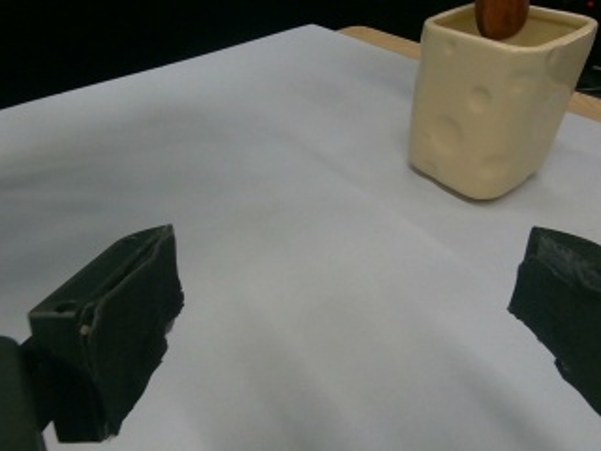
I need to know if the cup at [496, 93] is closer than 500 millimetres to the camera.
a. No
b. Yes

b

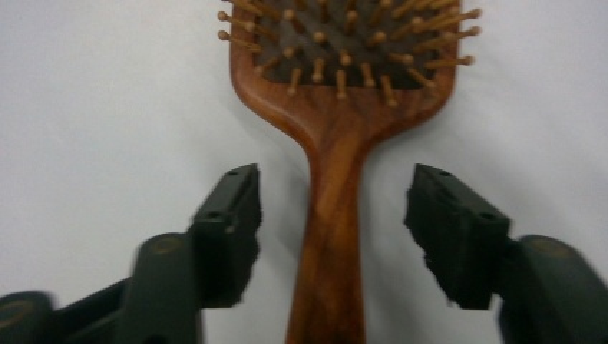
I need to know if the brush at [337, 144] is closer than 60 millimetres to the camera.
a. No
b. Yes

a

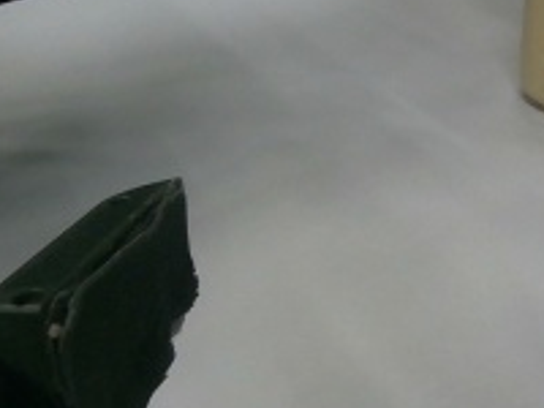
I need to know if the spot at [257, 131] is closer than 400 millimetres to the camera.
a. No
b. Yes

b

